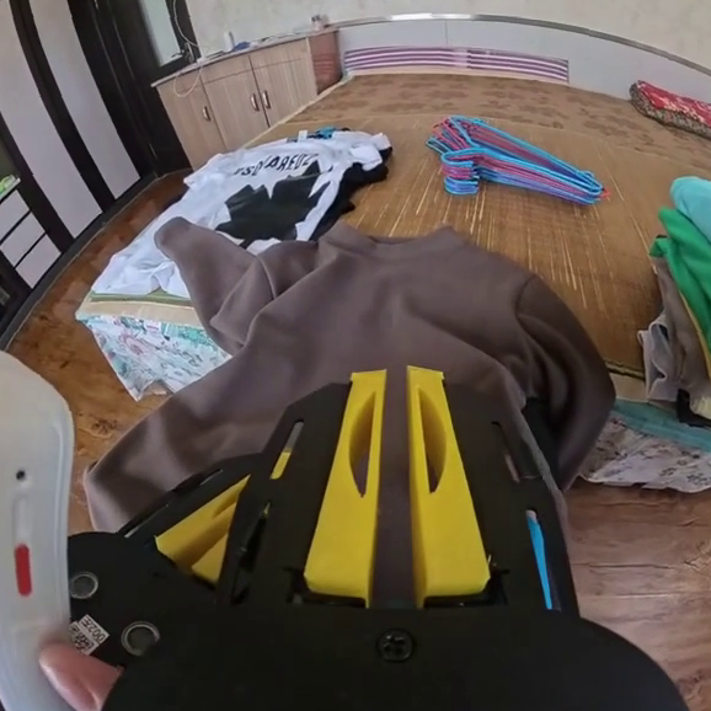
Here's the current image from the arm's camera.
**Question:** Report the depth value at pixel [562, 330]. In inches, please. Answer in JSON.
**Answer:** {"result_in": 17.2}

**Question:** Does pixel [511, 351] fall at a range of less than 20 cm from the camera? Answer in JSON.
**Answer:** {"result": false}

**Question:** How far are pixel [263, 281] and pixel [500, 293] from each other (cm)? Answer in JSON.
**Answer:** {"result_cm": 37.9}

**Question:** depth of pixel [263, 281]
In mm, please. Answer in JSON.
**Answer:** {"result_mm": 561}

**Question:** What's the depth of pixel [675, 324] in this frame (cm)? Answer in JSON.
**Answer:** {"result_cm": 31.7}

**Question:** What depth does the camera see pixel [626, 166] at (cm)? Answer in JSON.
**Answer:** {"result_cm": 81.3}

